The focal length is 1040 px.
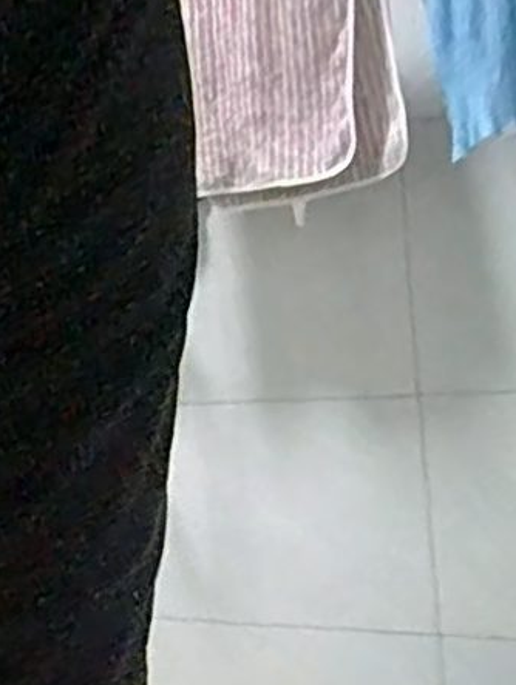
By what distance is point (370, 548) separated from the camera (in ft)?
5.43

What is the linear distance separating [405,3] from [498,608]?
86.8 centimetres

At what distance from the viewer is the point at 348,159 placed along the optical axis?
134.7 centimetres

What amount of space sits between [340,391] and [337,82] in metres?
0.51

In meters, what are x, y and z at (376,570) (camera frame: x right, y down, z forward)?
(0.191, 0.366, 1.648)

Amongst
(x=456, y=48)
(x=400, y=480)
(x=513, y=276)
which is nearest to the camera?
(x=456, y=48)

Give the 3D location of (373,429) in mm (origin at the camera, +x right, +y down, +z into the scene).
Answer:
(182, 139, 1646)

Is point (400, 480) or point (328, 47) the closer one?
point (328, 47)

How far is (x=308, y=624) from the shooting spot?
1.68m

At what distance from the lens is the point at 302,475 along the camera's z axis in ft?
5.58

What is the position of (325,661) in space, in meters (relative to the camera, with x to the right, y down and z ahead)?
(0.111, 0.522, 1.659)

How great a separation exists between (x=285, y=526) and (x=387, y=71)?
0.74 m

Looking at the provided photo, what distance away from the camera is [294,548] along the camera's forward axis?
1.70 metres

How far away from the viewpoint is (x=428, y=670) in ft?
5.25

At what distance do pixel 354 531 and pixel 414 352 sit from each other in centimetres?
31.2

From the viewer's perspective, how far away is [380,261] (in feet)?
5.12

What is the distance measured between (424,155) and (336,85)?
18.5cm

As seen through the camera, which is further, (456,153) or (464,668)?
(464,668)

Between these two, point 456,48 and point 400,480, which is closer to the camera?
point 456,48

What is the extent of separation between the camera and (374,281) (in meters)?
1.58

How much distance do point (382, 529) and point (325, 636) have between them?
20.4 centimetres

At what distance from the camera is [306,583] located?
5.544 feet

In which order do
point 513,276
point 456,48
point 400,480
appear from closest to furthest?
point 456,48
point 513,276
point 400,480
